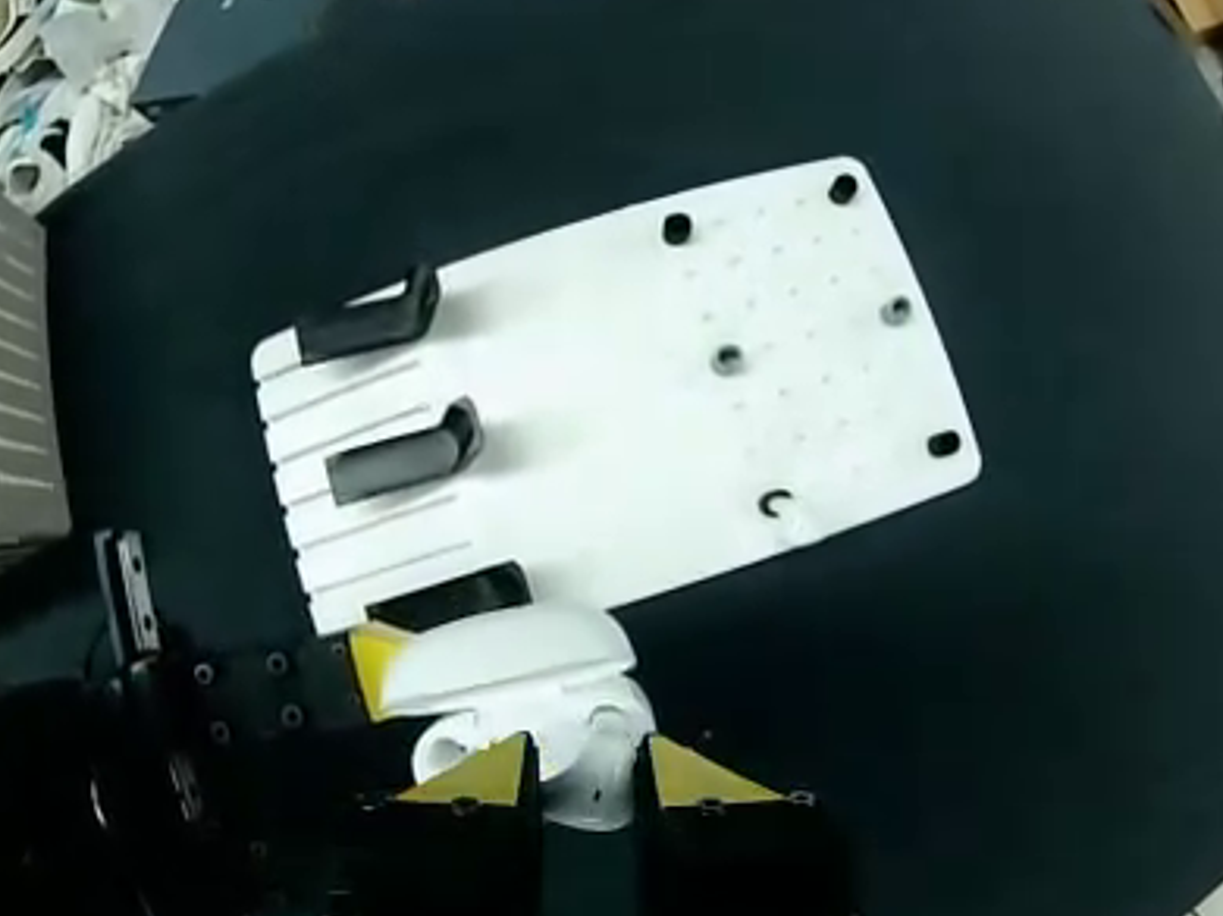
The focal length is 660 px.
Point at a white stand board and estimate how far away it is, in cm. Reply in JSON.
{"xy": [641, 374], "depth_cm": 26.5}
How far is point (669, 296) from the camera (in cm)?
26.6
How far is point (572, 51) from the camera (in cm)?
28.4
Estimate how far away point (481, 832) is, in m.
0.10
